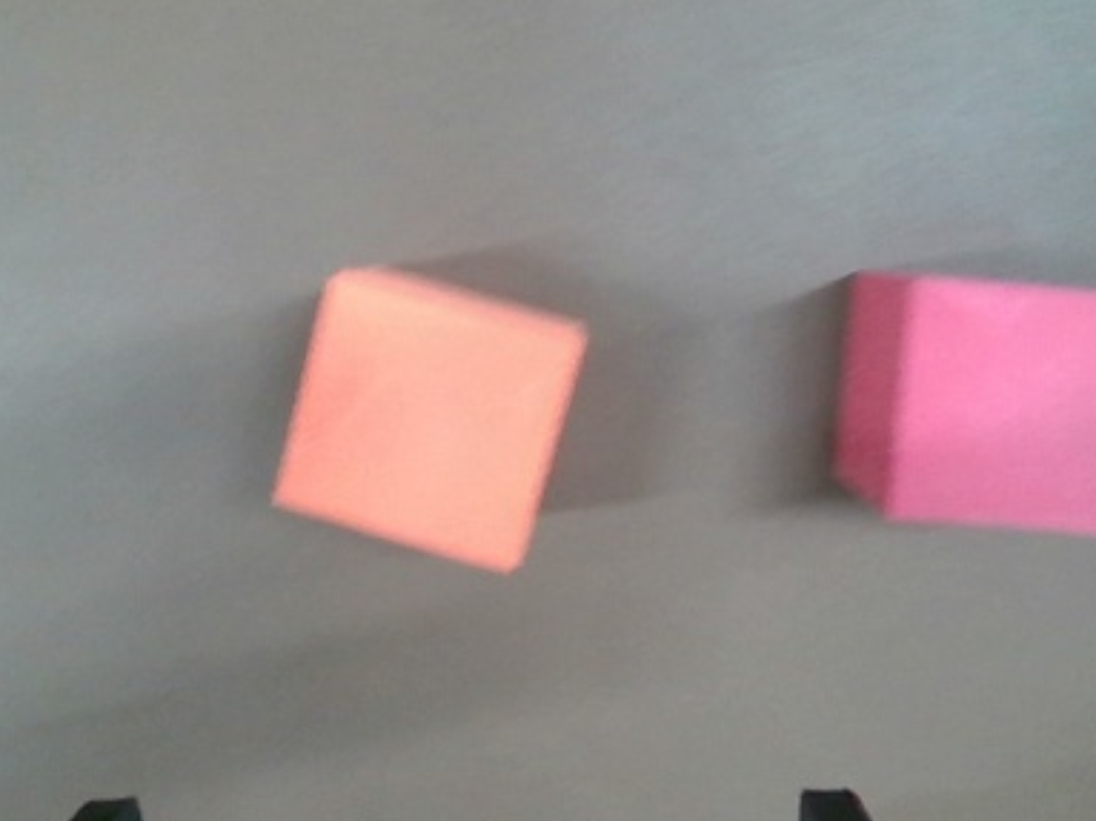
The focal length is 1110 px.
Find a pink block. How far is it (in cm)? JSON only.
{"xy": [994, 399], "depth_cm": 26.4}
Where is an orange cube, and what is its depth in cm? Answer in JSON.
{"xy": [436, 390], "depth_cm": 26.6}
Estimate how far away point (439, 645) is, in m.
0.337
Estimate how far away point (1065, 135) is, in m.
0.311
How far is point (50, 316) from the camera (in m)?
0.327
